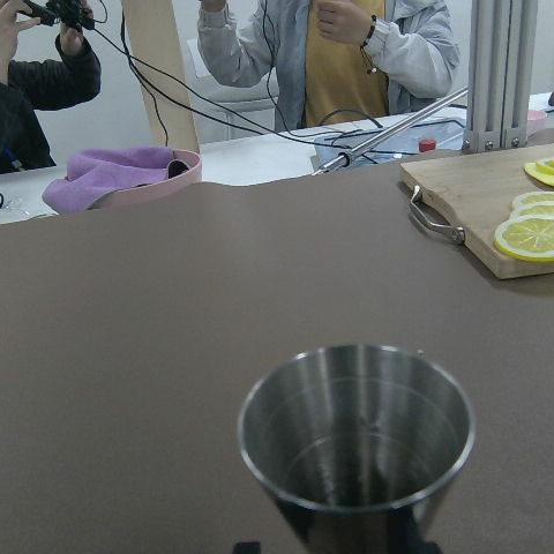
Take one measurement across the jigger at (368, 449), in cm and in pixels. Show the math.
True size: about 4.8 cm
Edges: (240, 449), (470, 449)
Apparent size = 470 - 240 = 230 px
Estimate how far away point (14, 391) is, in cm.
32.2
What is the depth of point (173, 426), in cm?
28.1
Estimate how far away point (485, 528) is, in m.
0.21
